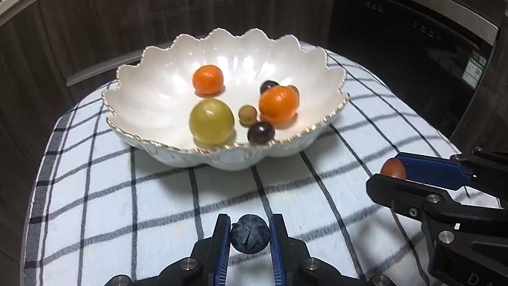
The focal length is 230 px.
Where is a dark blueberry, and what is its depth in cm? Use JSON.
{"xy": [248, 236], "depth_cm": 11.4}
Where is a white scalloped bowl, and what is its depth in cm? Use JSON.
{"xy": [154, 98], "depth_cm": 29.0}
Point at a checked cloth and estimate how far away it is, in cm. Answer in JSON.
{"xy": [108, 211], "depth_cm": 19.3}
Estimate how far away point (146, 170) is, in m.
0.228
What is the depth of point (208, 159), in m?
0.173
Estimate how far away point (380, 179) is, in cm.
11.5
